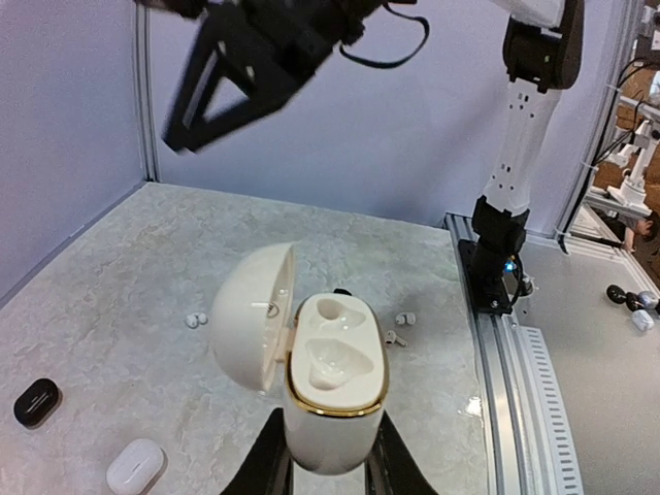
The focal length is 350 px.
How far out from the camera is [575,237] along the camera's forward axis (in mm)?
748

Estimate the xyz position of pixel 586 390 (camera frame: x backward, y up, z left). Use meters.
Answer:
(-0.373, -0.210, -0.367)

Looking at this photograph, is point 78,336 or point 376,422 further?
point 78,336

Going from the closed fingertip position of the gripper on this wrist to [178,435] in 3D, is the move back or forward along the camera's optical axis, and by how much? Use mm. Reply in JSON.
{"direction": "forward", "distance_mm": 210}

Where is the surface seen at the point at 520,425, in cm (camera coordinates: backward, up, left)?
(-33.6, -21.9, -23.1)

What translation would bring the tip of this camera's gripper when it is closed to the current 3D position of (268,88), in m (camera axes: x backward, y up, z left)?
(-0.081, 0.135, 0.032)

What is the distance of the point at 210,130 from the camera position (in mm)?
192

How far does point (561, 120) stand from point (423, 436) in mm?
654

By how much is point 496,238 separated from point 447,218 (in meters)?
0.257

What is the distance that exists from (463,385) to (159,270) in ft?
1.544

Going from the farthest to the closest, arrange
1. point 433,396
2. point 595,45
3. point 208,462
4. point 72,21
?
point 595,45
point 72,21
point 433,396
point 208,462

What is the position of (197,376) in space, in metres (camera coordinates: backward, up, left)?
(-0.367, -0.156, 0.150)

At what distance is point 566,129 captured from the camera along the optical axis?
1.950 feet

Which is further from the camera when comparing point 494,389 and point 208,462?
point 494,389

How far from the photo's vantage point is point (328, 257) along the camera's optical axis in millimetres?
585

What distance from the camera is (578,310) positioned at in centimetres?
51.5

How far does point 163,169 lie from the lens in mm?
822

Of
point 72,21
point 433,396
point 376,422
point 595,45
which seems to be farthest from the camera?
point 595,45

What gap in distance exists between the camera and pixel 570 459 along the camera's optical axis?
289 millimetres

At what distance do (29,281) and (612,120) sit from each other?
1163 millimetres

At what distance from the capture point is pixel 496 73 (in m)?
0.576

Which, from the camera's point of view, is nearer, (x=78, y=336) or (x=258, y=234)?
(x=78, y=336)

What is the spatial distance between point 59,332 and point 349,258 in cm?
47.0

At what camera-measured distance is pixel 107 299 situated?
1.457ft

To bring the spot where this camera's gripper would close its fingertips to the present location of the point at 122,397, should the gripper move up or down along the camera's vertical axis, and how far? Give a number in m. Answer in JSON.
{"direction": "down", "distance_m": 0.122}

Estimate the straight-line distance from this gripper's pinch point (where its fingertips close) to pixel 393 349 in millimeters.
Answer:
361

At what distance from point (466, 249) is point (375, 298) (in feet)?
0.796
